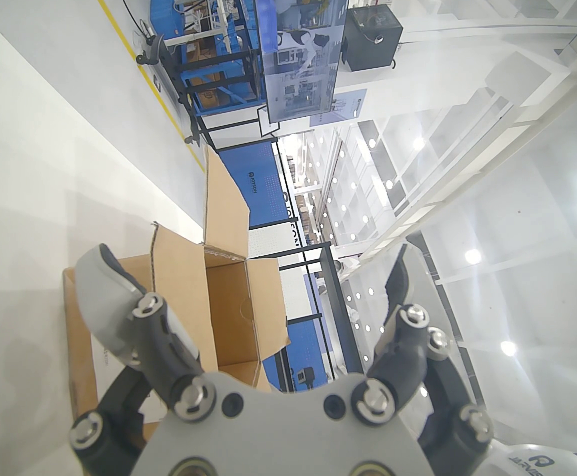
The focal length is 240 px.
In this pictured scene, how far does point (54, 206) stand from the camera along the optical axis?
24.8cm

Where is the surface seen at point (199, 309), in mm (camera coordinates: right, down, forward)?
(-102, 82, 271)

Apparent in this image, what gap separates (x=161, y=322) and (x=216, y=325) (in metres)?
0.454

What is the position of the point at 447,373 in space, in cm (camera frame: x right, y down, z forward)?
(5.2, 4.4, 7.7)

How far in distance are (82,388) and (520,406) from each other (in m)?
6.356

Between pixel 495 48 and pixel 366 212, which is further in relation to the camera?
pixel 366 212

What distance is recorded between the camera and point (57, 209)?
0.822 ft

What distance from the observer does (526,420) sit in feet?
12.327

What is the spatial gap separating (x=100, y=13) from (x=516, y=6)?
17.016 feet

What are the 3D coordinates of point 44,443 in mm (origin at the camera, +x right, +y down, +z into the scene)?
(-217, 184, 181)

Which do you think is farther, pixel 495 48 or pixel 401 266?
pixel 495 48

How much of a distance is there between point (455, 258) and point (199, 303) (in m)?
5.992

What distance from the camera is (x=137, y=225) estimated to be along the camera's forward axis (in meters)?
0.404

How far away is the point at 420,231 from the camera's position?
19.109 ft

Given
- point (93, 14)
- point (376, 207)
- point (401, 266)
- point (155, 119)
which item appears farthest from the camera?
point (376, 207)

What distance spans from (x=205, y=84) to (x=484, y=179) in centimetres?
481.7

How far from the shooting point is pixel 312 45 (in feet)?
7.141

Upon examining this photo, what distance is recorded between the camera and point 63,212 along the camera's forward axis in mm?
259

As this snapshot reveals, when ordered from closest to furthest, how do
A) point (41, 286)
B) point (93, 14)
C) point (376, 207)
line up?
point (41, 286)
point (93, 14)
point (376, 207)

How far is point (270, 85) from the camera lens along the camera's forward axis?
2.402 metres

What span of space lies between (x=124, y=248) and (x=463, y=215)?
228.17 inches

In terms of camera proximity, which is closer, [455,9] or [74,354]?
[74,354]

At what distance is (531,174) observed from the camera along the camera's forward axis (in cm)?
361.1
